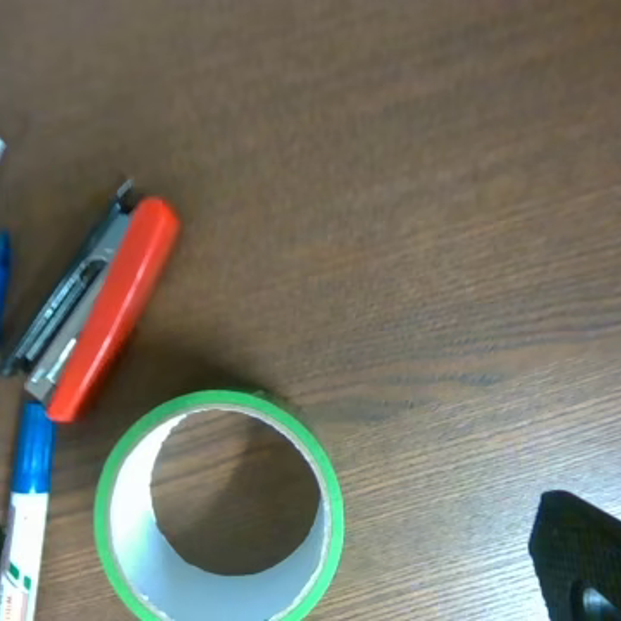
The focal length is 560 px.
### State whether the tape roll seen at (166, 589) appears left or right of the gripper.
left

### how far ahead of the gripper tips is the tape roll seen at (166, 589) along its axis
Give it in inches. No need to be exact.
3 inches

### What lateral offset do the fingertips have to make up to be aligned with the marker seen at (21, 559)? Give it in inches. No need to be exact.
left: 4 inches

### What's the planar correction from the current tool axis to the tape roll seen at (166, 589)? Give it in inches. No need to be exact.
left: 2 inches / down: 5 inches

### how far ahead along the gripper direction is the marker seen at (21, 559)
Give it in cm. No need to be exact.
10 centimetres

